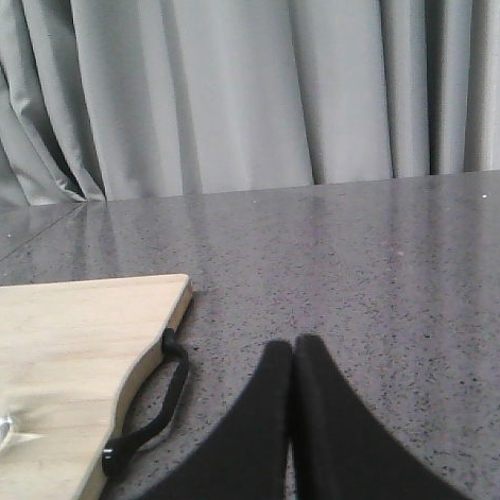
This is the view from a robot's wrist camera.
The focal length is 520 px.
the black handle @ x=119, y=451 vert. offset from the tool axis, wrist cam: Down by 10.3 centimetres.
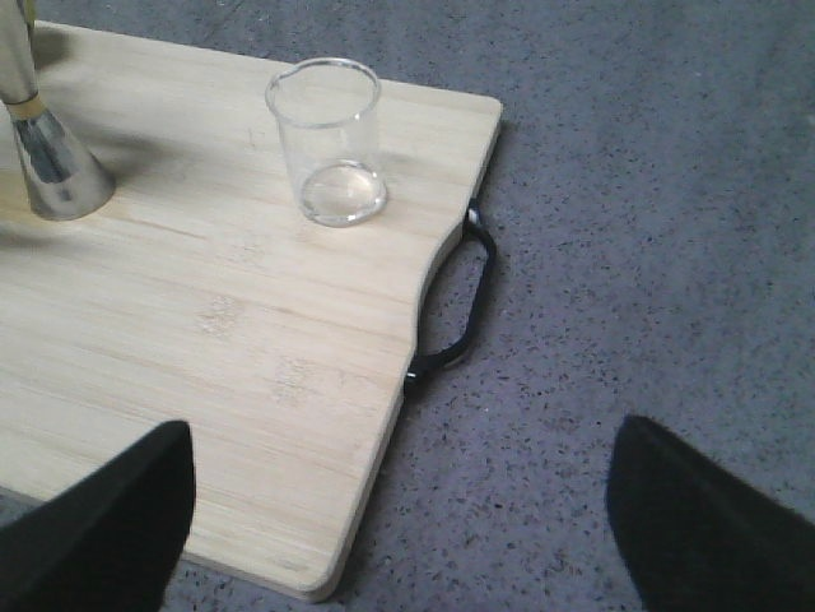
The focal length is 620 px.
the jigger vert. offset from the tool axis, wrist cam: Up by 1.5 centimetres.
